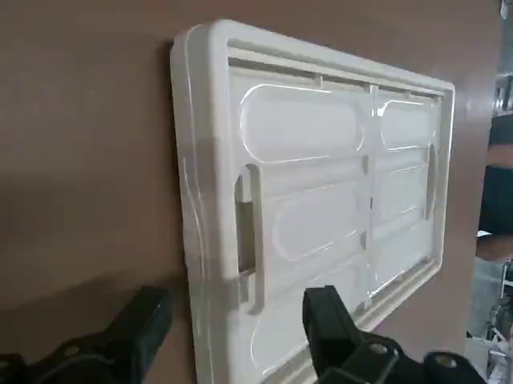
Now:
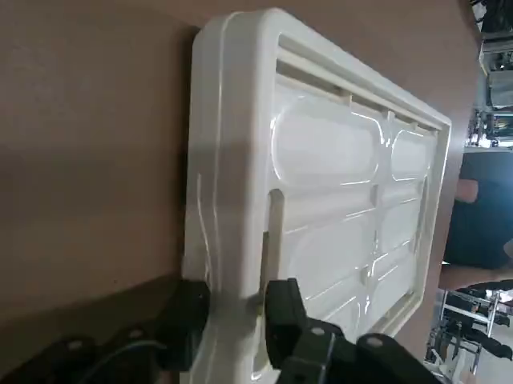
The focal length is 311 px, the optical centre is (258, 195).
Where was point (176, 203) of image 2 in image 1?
[171, 184]
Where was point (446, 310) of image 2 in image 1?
[507, 287]
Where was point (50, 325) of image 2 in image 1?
[83, 277]
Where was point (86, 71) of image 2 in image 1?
[86, 90]
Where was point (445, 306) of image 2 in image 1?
[505, 282]
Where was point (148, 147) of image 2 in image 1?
[142, 142]
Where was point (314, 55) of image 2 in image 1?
[268, 49]
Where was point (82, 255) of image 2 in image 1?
[100, 227]
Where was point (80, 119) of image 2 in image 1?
[86, 126]
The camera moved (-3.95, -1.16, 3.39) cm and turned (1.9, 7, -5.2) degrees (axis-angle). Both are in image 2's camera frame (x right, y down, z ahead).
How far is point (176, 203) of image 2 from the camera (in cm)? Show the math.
Same point in image 1: (171, 184)
Lens distortion: small
With the camera's turn undone = (171, 184) rotated by (-1.9, -7, 5.2) degrees = (129, 184)
Disparity in x = 129 - 176 = -47 px
Pixels from centre = 129 - 258 = -129 px
Depth = (focal length * move right - pixels from centre * move ahead) / disparity = (311 * (-3.95) - (-129) * 3.39) / (-47) = (-1228.45 - (-437.31)) / (-47) = -791.14 / (-47) = 16.8 cm
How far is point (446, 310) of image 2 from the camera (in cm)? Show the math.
Same point in image 1: (507, 287)
Lens distortion: small
With the camera's turn undone = (507, 287) rotated by (-1.9, -7, 5.2) degrees = (443, 309)
Disparity in x = 443 - 446 = -3 px, too small to triangulate
Depth: about 577.8 cm
